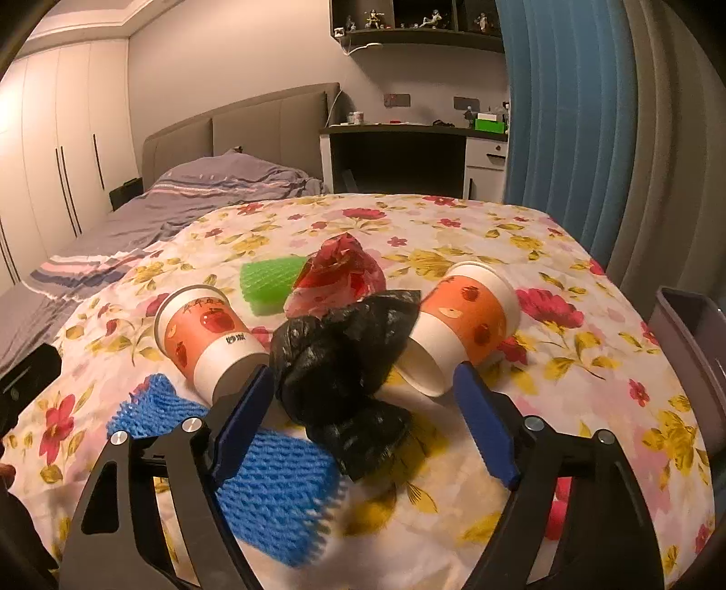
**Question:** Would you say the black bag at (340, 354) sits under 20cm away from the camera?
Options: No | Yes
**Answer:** Yes

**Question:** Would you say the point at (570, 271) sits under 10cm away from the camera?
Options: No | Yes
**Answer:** No

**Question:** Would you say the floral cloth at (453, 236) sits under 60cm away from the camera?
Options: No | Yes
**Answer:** Yes

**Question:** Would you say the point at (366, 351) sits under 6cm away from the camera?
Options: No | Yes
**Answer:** No

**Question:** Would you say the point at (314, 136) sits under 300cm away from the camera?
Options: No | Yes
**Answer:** Yes

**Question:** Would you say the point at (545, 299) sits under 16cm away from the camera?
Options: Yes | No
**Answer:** No

